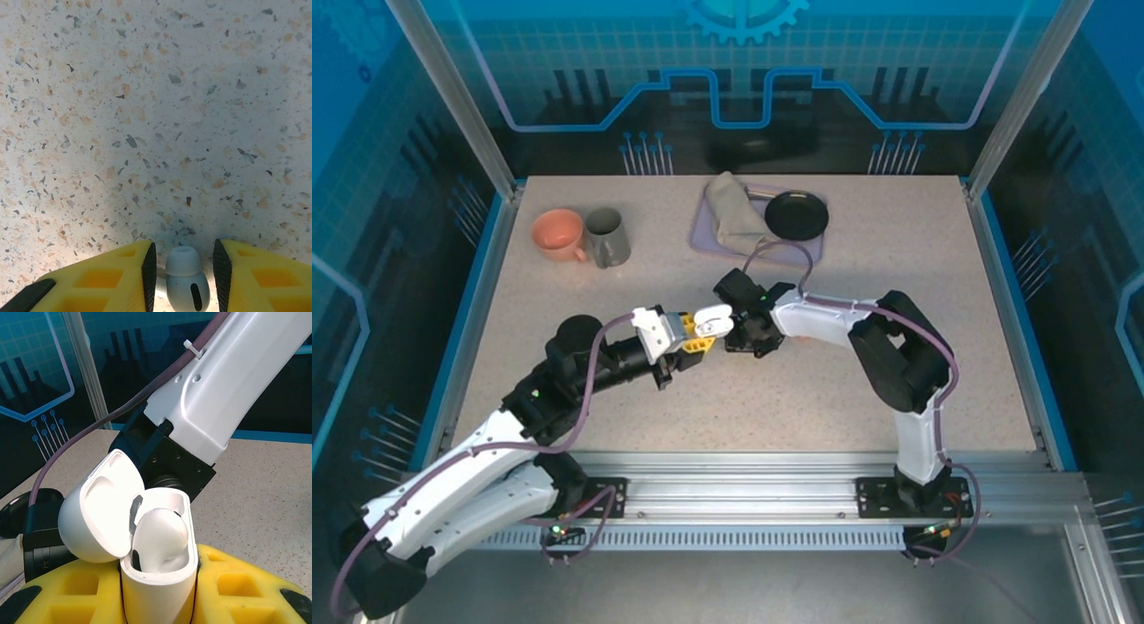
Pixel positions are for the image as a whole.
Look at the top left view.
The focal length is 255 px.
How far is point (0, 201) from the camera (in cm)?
11.0
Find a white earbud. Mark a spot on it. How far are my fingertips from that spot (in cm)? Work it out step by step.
Where the fingertips would meet: pixel (185, 253), depth ≈ 9.3 cm
White earbud: pixel (186, 281), depth ≈ 8.3 cm
Forward = object depth − fingertip depth = 8.3 − 9.3 = -1.0 cm
Right of the fingertips ≈ 0.0 cm
Down from the fingertips ≈ 0.6 cm
Distance = √(forward² + right² + down²) = √((-1.0)² + 0.0² + 0.6²) = 1.2 cm
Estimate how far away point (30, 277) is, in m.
0.115
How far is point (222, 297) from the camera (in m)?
0.080
